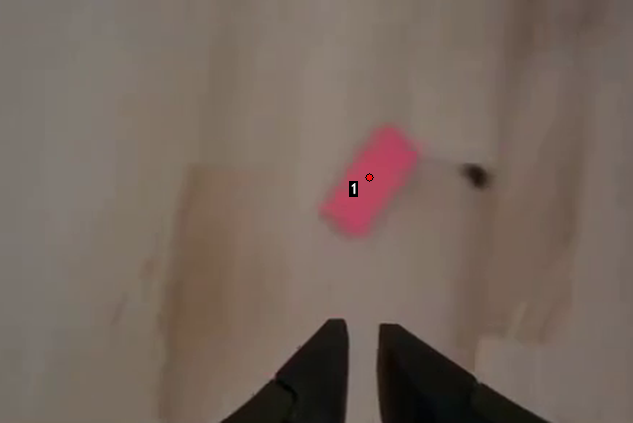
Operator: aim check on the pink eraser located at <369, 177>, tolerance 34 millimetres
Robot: yes
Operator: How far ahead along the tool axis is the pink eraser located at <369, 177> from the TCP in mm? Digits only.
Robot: 114
